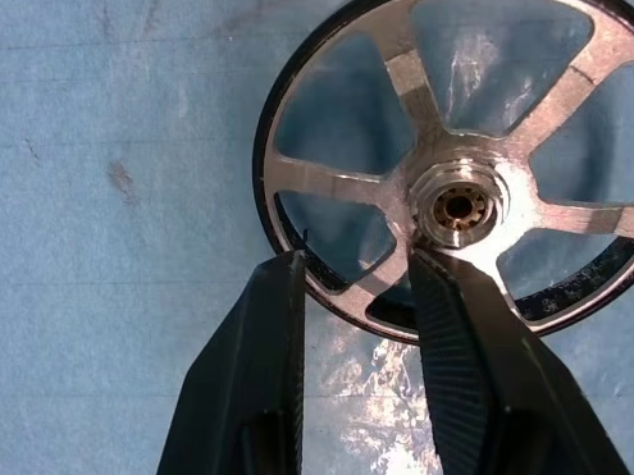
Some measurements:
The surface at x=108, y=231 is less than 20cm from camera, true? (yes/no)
yes
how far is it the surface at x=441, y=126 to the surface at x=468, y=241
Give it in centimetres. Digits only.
2.4
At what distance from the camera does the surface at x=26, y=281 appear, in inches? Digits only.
5.4
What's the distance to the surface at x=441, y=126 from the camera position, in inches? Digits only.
3.6
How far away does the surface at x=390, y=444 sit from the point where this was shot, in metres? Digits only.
0.149
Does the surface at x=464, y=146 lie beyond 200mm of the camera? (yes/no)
no
